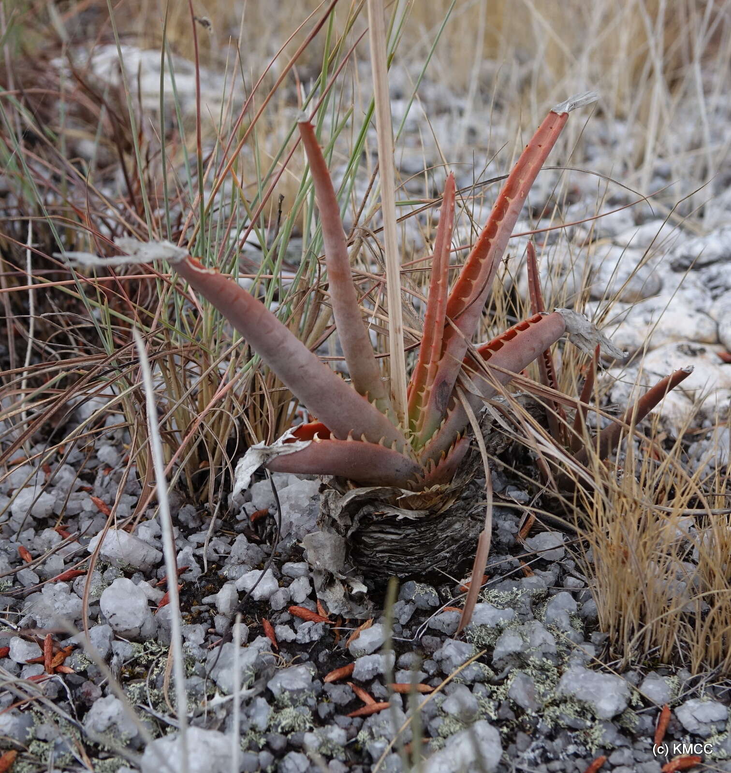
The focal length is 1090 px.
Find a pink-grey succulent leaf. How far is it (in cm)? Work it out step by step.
Position in the image: (487, 265)
Endpoints: (419, 439), (565, 103)
Size in the image = sqrt((565 - 419)^2 + (439 - 103)^2) = 366 px
Real size: about 15.1 cm
Distance = focal length * real size / size in the image = 1090 * 15.1 / 366 = 45.0 cm
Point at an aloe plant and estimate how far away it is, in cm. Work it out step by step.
Position in the image: (440, 357)
Endpoints: (282, 468), (592, 94)
Size in the image = sqrt((592 - 282)^2 + (468 - 94)^2) = 486 px
Real size: about 19.6 cm
Distance = focal length * real size / size in the image = 1090 * 19.6 / 486 = 44.0 cm
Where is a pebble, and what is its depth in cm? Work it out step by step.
Position in the image: (126, 551)
Endpoints: (91, 539), (160, 560)
Size in the image = sqrt((160 - 91)^2 + (560 - 539)^2) = 72 px
Real size: about 3.3 cm
Distance = focal length * real size / size in the image = 1090 * 3.3 / 72 = 50.0 cm
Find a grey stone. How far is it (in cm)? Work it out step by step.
Position in the image: (595, 690)
Endpoints: (561, 677), (628, 703)
Size in the image = sqrt((628 - 561)^2 + (703 - 677)^2) = 72 px
Real size: about 2.9 cm
Distance = focal length * real size / size in the image = 1090 * 2.9 / 72 = 43.9 cm
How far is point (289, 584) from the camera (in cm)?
49.6
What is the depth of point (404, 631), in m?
0.468
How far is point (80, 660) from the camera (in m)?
0.460
